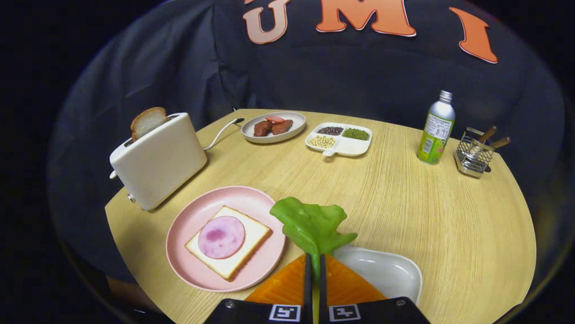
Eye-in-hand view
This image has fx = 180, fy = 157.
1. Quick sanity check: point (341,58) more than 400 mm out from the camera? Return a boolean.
True
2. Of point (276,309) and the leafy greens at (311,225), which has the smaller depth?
Point (276,309).
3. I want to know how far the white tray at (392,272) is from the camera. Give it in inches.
6.0 in.
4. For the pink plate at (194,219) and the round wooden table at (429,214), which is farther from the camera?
The pink plate.
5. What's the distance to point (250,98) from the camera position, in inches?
42.5 in.
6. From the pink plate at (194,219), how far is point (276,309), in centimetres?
28.5 cm.
